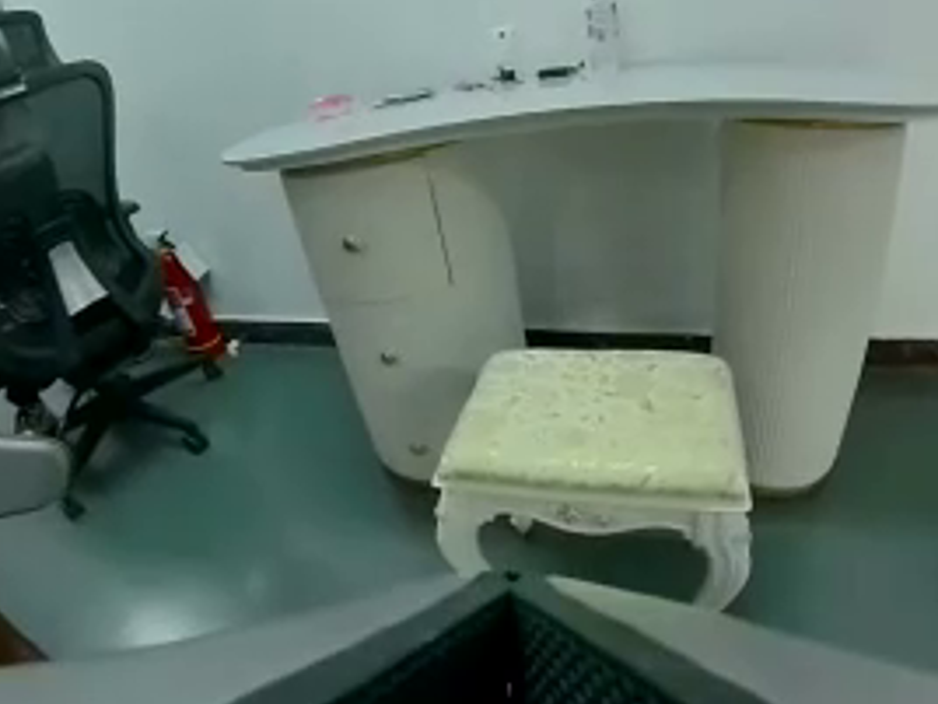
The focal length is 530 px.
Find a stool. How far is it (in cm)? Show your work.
Location: (596, 425)
Opposite edges: (435, 475), (747, 482)
Span in pixels = √((747 - 435)² + (482 - 475)²) = 312 px
Physical span ≈ 33.8 cm
Distance = focal length × physical span / span in pixels = 530 × 33.8 / 312 = 57.4 cm
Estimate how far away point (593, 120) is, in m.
0.626
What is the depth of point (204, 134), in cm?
132.8
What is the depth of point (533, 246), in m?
1.283
